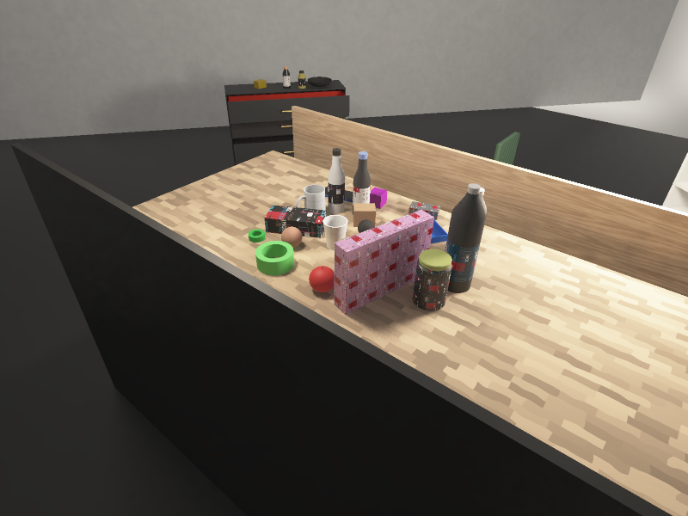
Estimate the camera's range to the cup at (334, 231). 1.39 meters
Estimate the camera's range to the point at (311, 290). 1.27 meters
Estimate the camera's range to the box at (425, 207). 1.61 meters
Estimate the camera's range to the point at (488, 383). 1.02 meters
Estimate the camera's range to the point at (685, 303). 1.25 meters
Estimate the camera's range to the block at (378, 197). 1.64 meters
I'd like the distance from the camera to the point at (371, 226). 1.47 meters
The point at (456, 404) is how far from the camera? 0.59 meters
